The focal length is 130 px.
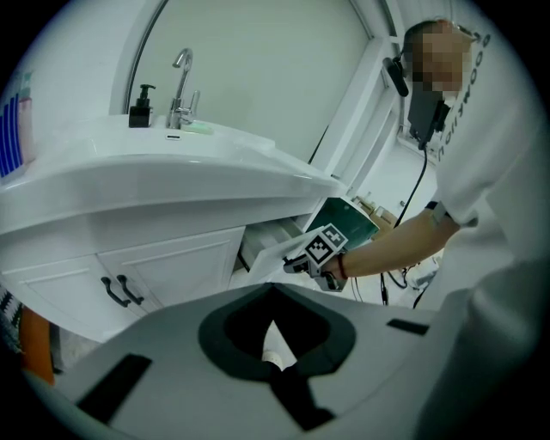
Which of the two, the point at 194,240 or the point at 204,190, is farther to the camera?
the point at 194,240

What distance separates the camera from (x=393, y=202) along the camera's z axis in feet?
9.519

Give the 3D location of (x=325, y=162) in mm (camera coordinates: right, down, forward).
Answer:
(559, -621, 1263)

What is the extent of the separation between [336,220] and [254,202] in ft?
2.992

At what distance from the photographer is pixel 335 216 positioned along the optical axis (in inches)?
38.28

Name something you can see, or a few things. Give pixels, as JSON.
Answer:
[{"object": "faucet", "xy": [180, 82]}, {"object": "drawer", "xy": [271, 247]}, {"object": "soap dispenser", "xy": [141, 105]}]

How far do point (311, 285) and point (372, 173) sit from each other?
2.899 m

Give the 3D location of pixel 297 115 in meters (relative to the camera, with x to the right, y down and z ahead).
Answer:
(0.200, -0.846, 0.863)

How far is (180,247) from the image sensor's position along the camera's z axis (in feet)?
0.684

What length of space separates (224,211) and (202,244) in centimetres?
8.6

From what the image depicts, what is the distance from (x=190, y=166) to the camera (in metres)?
0.108

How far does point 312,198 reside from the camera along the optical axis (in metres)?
0.409

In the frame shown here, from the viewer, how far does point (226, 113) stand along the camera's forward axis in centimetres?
59.0

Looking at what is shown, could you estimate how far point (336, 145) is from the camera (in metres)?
1.144

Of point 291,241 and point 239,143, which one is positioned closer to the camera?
point 291,241

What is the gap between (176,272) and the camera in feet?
0.785

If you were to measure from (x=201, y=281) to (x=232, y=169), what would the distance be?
0.331 metres

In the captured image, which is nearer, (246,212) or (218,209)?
(218,209)
